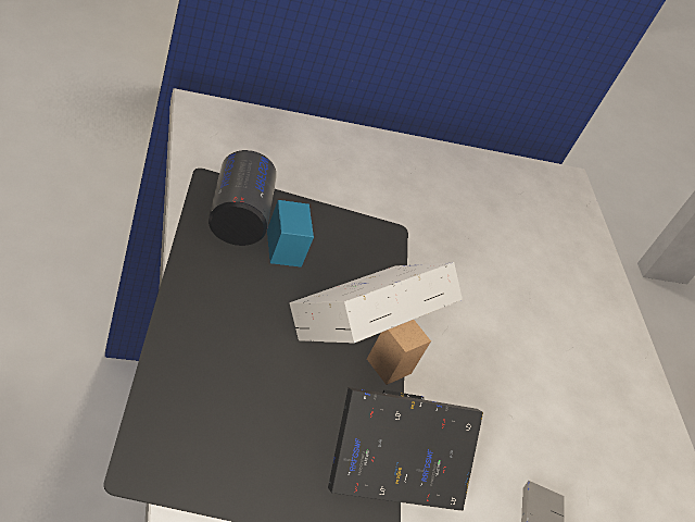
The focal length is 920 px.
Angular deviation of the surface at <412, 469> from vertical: 44°
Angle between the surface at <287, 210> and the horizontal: 0°
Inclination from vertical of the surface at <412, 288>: 50°
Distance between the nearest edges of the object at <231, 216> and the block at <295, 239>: 0.5 centimetres
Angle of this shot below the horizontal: 43°
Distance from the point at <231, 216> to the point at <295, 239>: 8.4 centimetres
